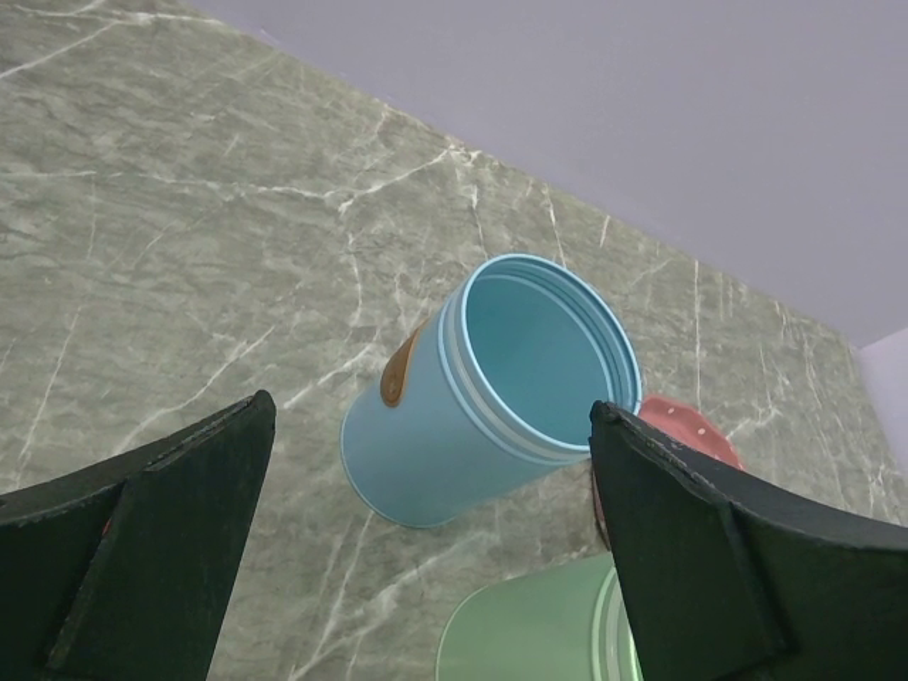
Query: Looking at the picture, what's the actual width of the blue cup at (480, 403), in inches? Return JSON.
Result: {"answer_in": 3.7}
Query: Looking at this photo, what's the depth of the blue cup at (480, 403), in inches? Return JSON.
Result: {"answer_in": 9.4}
